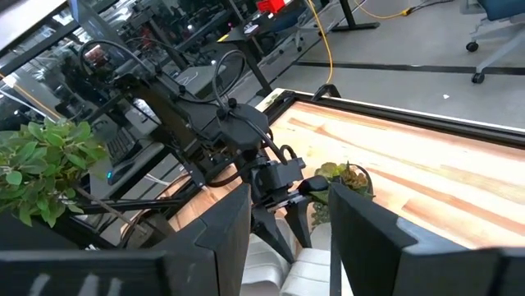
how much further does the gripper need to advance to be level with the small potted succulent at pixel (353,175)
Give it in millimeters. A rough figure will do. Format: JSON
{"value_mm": 318}
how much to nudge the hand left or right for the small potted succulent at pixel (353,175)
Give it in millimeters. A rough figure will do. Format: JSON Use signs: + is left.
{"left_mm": -137}
